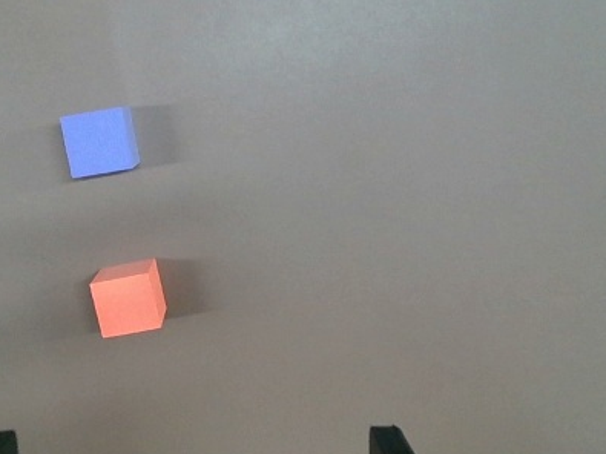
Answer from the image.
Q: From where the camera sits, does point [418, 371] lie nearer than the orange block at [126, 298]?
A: nope
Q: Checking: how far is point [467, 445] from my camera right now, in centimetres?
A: It's 74.2cm away.
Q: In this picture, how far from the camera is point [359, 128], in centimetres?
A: Somewhere near 63.9cm.
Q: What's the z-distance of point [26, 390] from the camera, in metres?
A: 0.657m, roughly.
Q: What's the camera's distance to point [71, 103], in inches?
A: That's 23.4in.
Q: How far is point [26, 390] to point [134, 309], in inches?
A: About 7.6in apart.
